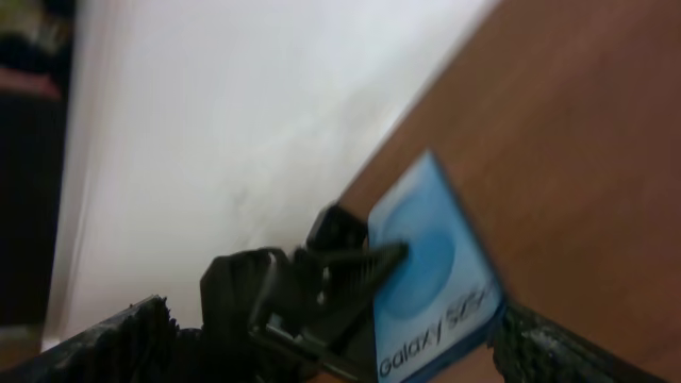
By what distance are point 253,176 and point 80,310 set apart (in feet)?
1.372

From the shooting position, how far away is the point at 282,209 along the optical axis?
1.942 feet

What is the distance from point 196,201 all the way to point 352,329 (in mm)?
373

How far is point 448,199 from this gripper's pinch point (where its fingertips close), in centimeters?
12.2

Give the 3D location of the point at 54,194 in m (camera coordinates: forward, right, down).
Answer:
(0.443, -0.366, 0.005)

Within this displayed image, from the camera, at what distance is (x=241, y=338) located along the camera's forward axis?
0.852 ft

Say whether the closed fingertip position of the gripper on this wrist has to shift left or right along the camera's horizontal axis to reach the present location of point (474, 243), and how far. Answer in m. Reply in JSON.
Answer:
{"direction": "right", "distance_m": 0.064}

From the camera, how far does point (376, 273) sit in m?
0.205

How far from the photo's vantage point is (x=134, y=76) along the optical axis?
348 millimetres

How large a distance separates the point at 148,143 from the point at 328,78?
231 millimetres

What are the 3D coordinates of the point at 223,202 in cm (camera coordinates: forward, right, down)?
(53.2, -17.5, 1.9)

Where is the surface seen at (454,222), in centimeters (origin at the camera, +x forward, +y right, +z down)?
(17.9, 6.1, 1.7)

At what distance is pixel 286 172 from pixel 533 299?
0.358 meters

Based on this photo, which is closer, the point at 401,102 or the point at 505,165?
the point at 505,165

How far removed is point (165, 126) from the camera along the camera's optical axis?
40.1 centimetres

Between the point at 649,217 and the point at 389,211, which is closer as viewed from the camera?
the point at 389,211

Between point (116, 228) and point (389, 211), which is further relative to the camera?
point (116, 228)

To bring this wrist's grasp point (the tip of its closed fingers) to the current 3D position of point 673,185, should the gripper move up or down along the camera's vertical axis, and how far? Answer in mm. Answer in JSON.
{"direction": "up", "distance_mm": 39}

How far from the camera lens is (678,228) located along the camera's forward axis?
271 millimetres

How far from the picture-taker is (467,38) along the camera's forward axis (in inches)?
17.64

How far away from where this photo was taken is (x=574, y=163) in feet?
1.096

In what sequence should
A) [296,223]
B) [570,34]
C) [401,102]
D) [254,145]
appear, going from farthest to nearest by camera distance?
[296,223], [401,102], [254,145], [570,34]

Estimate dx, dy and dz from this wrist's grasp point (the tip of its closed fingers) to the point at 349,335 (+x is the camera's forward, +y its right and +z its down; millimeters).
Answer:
(121, 8, 56)

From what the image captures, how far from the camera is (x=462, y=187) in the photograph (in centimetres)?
42.9

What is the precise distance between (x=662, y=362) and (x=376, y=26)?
1.339ft

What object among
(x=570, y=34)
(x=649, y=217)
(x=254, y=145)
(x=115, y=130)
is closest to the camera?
(x=649, y=217)

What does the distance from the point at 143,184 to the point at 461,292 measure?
1.428ft
